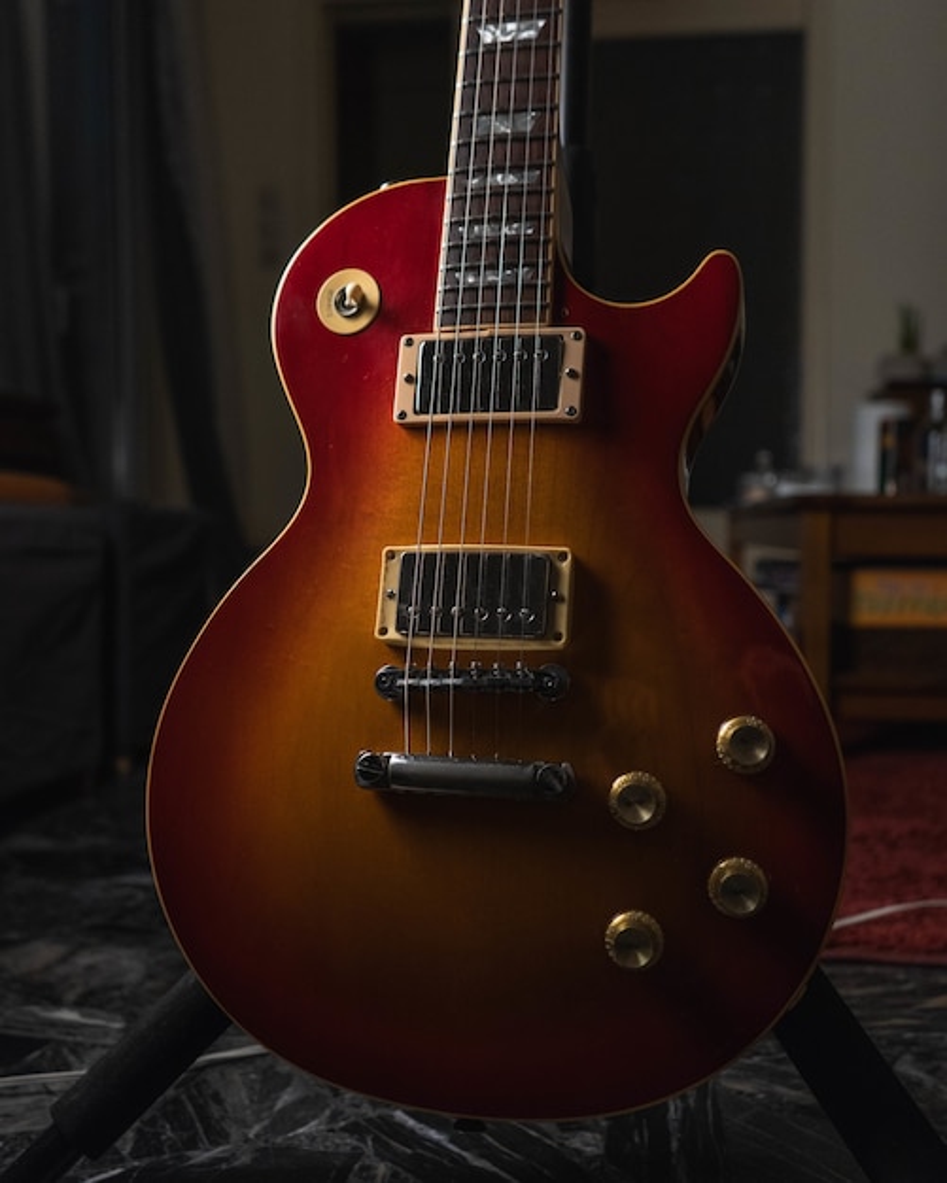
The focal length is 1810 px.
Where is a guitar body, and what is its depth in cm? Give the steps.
Pixel: (498, 877)
Edges: (437, 182), (513, 1112)
Apparent span = √((513 - 437)² + (1112 - 182)²) = 933 px
True span ≈ 43.5 cm
Distance = focal length × true span / apparent span = 1810 × 43.5 / 933 = 84.4 cm
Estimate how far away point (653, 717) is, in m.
0.83
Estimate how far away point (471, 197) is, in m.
0.91
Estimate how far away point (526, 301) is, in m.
0.89
